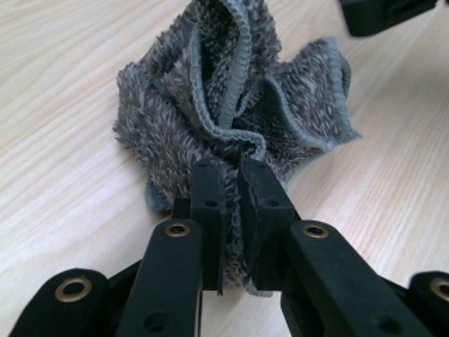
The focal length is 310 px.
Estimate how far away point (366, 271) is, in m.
0.059
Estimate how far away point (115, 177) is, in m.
0.158
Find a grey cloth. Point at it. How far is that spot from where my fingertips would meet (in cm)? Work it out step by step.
Where the fingertips would meet: at (229, 188), depth ≈ 11.4 cm
Grey cloth: at (225, 104), depth ≈ 11.2 cm
Ahead = object depth - fingertip depth = 11.2 - 11.4 = -0.2 cm
Right of the fingertips ≈ -0.2 cm
Down from the fingertips ≈ -3.1 cm
Distance = √(ahead² + right² + down²) = √((-0.2)² + (-0.2)² + (-3.1)²) = 3.1 cm
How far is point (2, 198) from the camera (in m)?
0.145
